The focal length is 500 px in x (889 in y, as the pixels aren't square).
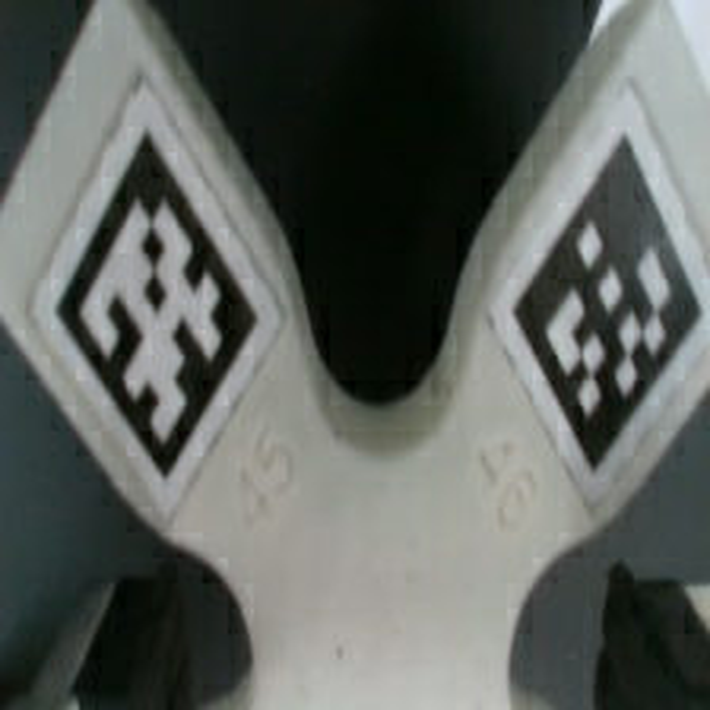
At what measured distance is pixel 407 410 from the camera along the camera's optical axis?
0.083 metres

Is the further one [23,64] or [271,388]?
[23,64]

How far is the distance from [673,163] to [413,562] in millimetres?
49

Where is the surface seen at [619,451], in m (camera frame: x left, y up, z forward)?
(-0.039, -0.009, 0.075)

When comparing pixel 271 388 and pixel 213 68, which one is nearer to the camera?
pixel 271 388

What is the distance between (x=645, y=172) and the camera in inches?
2.73

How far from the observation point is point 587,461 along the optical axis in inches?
2.97

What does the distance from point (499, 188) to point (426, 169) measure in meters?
0.016

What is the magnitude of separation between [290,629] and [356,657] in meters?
0.011

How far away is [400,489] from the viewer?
0.246 ft

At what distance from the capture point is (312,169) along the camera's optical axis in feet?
0.344

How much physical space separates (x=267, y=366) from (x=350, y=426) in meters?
0.014

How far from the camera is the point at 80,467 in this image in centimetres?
11.4

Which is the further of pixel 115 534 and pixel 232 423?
pixel 115 534

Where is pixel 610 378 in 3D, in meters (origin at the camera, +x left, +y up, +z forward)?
(-0.037, -0.002, 0.074)

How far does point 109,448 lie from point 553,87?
0.091 metres

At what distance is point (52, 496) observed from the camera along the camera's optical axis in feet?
0.379

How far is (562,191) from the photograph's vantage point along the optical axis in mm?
69

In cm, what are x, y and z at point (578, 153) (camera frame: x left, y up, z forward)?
(-3.0, 1.5, 6.9)

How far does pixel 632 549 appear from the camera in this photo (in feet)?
0.403

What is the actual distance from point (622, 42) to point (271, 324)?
53 mm
